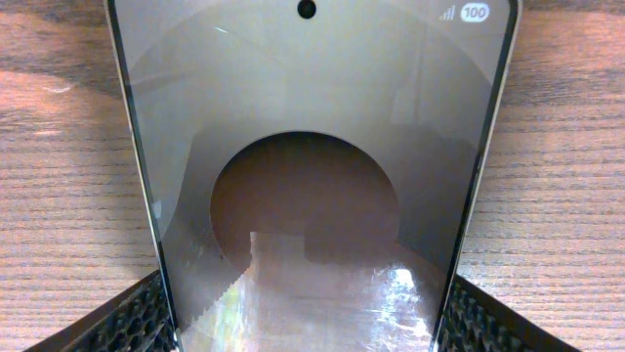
How much distance separates the camera from point 578,221?
1) 48 millimeters
2) 87 millimeters
2) 87 millimeters
Please tell me the depth of point 200,183 as seen from the camera.
1) 53 millimeters
2) 35 millimeters
3) 81 millimeters
3) 81 millimeters
Give me the depth of point 109,203.
1) 86 millimeters
2) 56 millimeters
1) 86 millimeters
